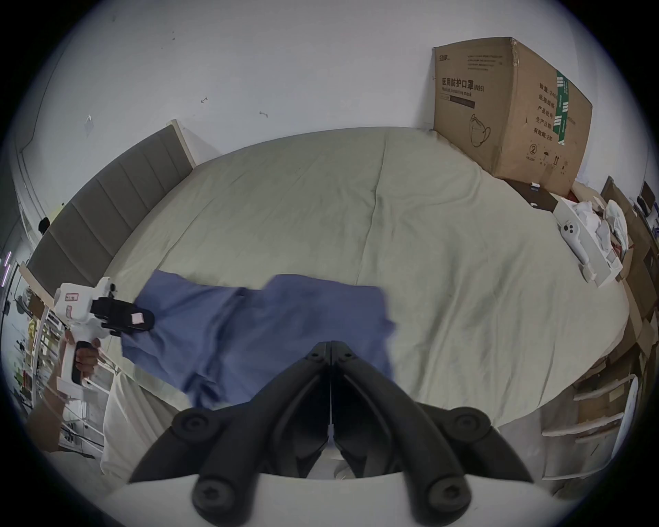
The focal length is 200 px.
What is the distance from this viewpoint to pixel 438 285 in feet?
0.806

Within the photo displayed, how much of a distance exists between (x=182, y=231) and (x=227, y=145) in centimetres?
83.6

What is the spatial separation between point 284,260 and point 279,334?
13.6 centimetres

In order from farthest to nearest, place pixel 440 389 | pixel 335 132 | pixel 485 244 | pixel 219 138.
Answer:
pixel 219 138 → pixel 335 132 → pixel 485 244 → pixel 440 389

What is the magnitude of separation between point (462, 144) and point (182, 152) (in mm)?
1515

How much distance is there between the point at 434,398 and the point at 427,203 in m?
0.352

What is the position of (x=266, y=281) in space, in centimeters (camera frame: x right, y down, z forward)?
(-9.8, 2.7, 29.3)

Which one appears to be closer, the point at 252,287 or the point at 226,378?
the point at 226,378

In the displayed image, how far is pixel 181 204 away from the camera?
583mm

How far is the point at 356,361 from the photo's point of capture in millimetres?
80

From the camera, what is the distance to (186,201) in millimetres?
586

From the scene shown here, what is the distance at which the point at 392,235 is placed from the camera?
318 millimetres

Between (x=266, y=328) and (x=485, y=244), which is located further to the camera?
(x=485, y=244)

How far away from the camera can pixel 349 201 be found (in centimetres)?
39.6

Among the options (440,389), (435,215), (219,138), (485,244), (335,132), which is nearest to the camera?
(440,389)

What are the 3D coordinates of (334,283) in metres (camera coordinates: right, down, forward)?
(0.007, 0.027, 0.264)

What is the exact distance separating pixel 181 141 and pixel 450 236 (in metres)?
1.460

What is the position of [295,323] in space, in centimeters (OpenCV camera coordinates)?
(-4.1, 7.2, 22.5)

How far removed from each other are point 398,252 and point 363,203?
0.145 metres

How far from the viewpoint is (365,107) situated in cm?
78.9

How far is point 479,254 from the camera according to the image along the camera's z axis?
0.267 metres

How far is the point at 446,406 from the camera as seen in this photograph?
0.490ft

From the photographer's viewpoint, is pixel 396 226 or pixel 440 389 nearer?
pixel 440 389
